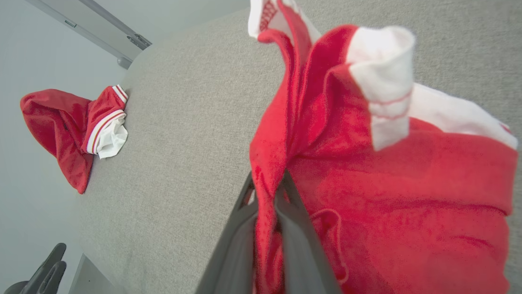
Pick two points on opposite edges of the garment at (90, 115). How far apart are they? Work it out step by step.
Actual span ≈ 18.3 cm
Edge pixels: (46, 149), (123, 91)
Span in the image = √((123 - 46)² + (149 - 91)²) = 96 px
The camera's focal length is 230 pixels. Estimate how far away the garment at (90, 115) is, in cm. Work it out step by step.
Depth = focal length × actual span / span in the image = 230 × 18.3 / 96 = 43.8 cm
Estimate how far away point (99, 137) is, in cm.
43.4
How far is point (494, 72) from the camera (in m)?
0.154
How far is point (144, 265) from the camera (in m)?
0.289
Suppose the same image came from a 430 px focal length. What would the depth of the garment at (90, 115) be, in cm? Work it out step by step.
Depth = focal length × actual span / span in the image = 430 × 18.3 / 96 = 82.0 cm
